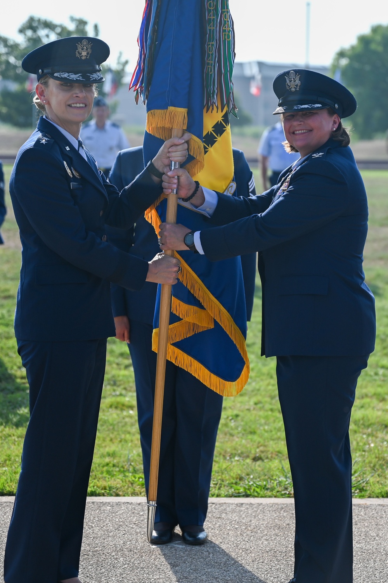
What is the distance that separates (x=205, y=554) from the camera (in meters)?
3.48

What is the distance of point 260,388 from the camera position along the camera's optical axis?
629cm

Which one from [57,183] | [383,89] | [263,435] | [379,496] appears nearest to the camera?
[57,183]

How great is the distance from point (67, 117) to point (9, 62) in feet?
113

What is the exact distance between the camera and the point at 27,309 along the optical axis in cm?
293

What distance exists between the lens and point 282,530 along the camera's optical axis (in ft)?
12.1

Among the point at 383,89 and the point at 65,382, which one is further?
the point at 383,89

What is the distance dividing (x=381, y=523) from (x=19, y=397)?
10.7 feet

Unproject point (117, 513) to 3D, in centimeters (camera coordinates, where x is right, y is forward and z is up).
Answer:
(-43, 385, -124)

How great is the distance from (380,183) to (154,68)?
64.0 feet

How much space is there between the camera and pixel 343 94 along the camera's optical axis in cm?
303

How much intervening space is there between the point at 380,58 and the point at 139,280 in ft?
218

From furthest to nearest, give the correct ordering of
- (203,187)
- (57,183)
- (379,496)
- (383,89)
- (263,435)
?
(383,89), (263,435), (379,496), (203,187), (57,183)

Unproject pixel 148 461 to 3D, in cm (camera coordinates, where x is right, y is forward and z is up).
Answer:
(-25, 377, -93)

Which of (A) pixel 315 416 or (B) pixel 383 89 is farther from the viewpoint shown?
(B) pixel 383 89

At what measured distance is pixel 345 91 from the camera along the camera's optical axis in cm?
303

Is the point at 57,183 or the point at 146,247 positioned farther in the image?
the point at 146,247

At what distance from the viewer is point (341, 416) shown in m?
3.04

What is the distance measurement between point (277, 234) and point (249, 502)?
1812mm

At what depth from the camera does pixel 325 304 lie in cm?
299

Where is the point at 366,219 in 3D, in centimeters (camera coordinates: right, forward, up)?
(77, 307, 32)

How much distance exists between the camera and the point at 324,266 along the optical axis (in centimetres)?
297

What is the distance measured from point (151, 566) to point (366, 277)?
7.56 m
